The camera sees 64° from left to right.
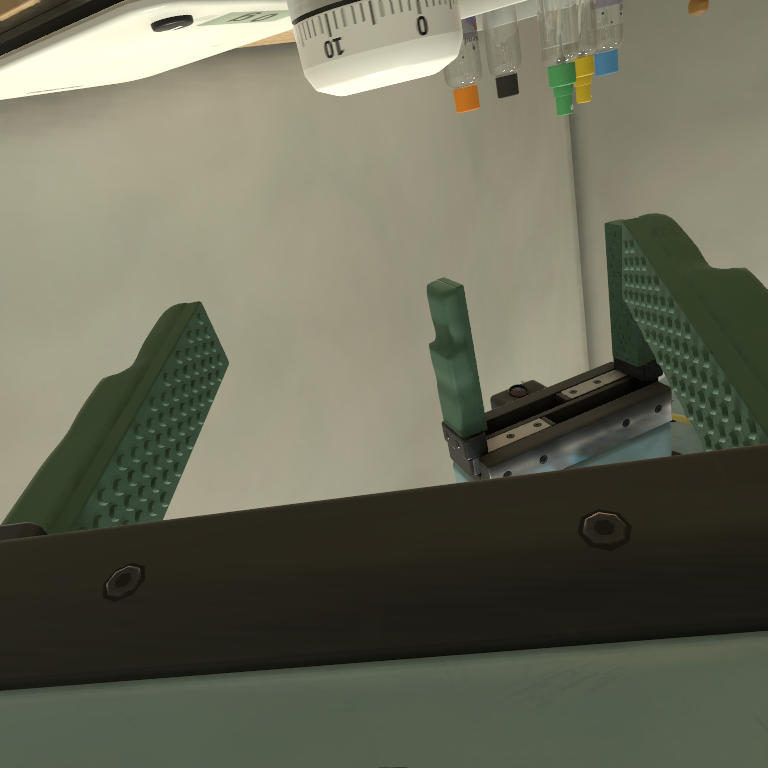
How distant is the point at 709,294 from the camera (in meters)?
0.10

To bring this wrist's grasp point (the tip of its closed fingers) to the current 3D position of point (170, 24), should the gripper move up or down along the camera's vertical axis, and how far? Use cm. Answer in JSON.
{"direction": "up", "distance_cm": 12.8}

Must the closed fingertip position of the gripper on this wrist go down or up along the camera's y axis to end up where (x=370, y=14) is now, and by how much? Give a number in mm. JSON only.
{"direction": "up", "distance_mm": 101}

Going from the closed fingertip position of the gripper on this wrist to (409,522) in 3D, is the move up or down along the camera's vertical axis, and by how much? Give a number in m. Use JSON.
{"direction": "down", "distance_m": 0.036}

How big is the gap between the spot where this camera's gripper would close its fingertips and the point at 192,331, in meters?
0.05

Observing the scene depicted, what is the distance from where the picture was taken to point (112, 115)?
0.49 m

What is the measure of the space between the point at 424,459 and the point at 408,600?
923 mm

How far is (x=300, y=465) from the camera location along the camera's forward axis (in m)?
0.71

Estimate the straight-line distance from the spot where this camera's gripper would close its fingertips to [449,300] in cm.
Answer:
12.1

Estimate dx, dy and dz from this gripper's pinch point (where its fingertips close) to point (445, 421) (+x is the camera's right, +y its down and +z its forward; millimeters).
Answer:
(25, 40, 159)

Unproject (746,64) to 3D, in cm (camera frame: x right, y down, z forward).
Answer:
(77.3, -68.1, 130.9)

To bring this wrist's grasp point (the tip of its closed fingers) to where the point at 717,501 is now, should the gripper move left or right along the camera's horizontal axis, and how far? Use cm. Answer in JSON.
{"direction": "right", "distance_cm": 2.6}

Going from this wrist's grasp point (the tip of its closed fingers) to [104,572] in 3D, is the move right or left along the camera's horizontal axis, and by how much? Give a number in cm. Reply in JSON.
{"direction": "left", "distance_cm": 3.7}

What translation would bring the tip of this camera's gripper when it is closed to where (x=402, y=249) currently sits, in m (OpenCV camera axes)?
(0.021, -0.172, 0.731)

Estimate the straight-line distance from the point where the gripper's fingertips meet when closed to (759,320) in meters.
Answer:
0.08

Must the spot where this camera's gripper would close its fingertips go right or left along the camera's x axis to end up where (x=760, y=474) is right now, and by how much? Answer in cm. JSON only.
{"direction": "right", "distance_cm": 3.0}

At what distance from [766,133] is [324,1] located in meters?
1.49

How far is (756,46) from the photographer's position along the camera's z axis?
1.29m

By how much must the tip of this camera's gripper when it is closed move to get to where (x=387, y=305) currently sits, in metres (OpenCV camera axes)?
(-0.001, -0.088, 0.705)

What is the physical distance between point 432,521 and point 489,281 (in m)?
1.13
